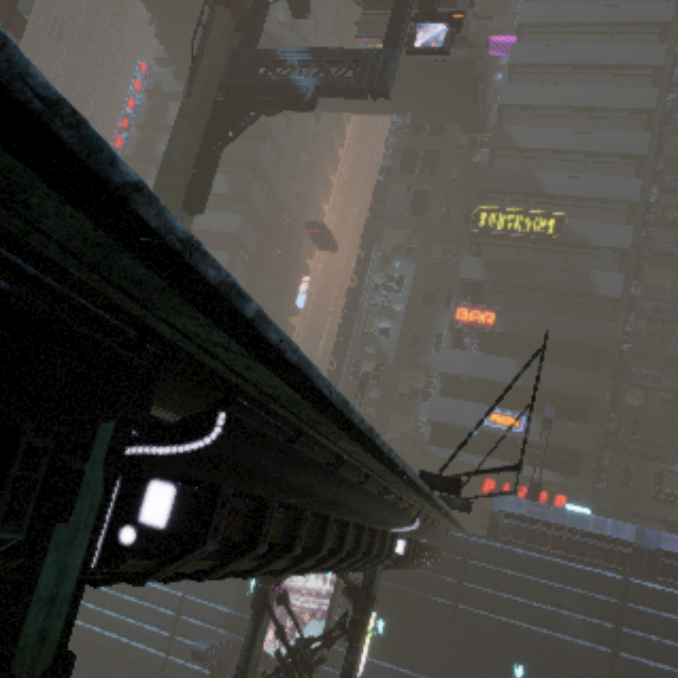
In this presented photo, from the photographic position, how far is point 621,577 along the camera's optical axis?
27488mm

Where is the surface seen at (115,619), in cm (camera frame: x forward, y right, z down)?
(3106, -1082, 1357)

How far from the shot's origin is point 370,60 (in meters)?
23.4

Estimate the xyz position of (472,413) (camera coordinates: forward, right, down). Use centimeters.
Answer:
(4022, 755, 442)

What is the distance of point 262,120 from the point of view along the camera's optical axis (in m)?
52.3

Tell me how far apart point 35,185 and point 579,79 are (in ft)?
159

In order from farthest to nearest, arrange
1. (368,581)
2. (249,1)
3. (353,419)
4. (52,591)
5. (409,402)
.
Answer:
1. (409,402)
2. (249,1)
3. (368,581)
4. (353,419)
5. (52,591)

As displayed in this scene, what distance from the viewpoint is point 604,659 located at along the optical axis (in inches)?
1049

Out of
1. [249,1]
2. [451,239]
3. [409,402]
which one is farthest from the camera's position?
[451,239]

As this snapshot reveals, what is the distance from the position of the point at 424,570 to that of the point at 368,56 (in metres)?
20.3

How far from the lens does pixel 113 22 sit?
74.4 m

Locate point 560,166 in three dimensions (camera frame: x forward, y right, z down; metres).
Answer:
(44.16, 13.25, -10.38)

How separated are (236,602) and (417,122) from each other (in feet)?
110

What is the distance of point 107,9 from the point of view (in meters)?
73.1

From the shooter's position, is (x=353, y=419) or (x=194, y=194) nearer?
(x=353, y=419)

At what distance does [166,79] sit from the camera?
183 ft

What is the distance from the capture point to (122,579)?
220 inches

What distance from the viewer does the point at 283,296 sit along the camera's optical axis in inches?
2401

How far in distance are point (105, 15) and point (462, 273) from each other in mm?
53771

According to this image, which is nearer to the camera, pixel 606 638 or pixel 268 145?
pixel 606 638

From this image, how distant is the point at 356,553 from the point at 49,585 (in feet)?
26.2

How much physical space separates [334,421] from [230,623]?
2665 centimetres

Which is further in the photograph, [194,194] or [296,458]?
[194,194]
